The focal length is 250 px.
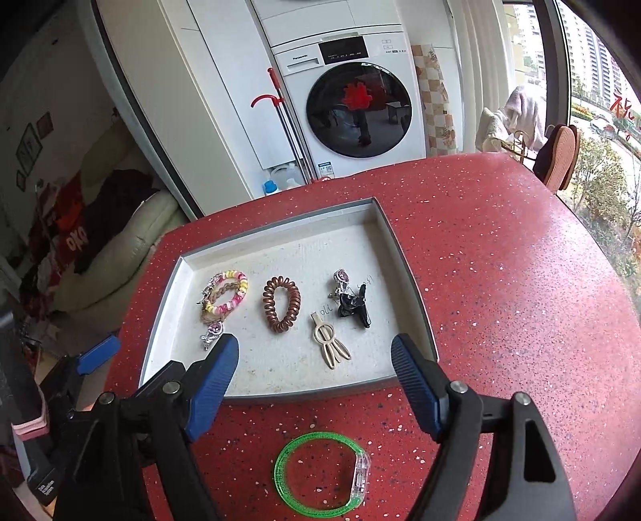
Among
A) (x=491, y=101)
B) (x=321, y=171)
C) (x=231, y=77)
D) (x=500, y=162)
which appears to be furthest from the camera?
(x=321, y=171)

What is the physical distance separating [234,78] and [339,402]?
49.02 inches

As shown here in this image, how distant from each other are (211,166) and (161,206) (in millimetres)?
291

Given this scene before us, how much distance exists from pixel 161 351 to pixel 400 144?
49.70 inches

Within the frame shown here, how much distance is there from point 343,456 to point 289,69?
120.5 centimetres

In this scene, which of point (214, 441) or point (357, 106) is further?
point (357, 106)

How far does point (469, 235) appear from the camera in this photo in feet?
0.81

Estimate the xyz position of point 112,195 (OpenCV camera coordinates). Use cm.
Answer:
(-103.8, -40.5, 90.6)

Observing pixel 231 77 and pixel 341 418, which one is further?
pixel 231 77

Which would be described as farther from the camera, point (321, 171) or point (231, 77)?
point (321, 171)

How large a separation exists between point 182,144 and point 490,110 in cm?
126.8

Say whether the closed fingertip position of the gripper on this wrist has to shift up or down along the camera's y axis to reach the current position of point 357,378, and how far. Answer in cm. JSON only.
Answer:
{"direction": "down", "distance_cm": 5.0}

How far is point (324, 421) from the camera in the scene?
0.574 ft

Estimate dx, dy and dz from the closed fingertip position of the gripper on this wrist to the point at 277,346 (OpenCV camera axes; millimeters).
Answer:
(-36, 33, 100)

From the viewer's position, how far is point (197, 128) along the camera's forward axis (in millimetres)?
736

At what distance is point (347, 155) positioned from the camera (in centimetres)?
112.3

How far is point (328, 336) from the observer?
21.8cm

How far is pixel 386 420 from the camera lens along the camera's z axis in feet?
0.53

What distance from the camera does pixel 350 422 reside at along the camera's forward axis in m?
0.17

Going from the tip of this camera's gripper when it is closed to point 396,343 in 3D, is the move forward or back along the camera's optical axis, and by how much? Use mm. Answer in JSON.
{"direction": "back", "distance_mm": 28}

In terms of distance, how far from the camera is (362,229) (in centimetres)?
30.0

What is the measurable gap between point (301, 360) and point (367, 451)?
0.10m

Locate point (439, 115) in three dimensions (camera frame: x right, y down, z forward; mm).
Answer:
(643, -808, 946)

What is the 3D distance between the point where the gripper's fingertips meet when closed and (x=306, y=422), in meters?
0.10

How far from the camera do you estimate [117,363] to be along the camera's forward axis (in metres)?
0.28

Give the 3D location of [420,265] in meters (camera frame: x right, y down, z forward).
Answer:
(0.113, -0.009, 0.245)

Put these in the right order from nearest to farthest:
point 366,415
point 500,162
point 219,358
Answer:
point 219,358 < point 366,415 < point 500,162
